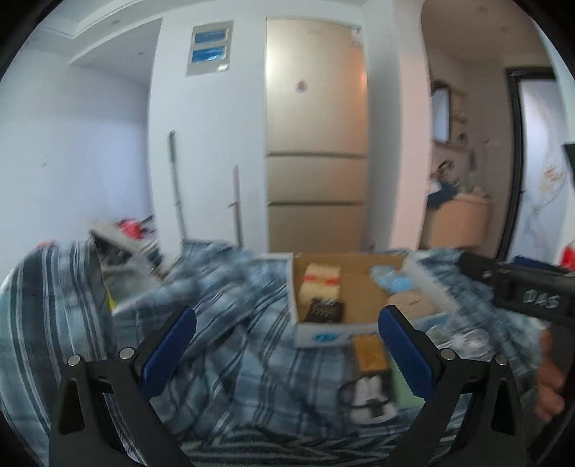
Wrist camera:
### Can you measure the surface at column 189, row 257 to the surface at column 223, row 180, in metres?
1.238 m

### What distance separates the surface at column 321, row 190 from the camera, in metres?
1.079 m

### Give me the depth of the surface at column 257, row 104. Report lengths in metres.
1.322 m

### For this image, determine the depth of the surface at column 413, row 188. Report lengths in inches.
46.4 in

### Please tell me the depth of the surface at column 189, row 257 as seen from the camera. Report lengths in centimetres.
40.3 cm

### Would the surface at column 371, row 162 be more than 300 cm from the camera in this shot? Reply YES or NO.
NO

